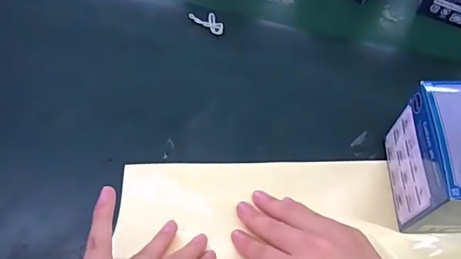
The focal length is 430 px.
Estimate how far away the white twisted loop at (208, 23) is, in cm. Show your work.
Opposite edges: (189, 13), (223, 33)
Actual size ≈ 3.6 cm
Size in the image = √((223 - 189)² + (33 - 13)²) = 39 px
Depth = focal length × actual size / size in the image = 430 × 3.6 / 39 = 39.7 cm
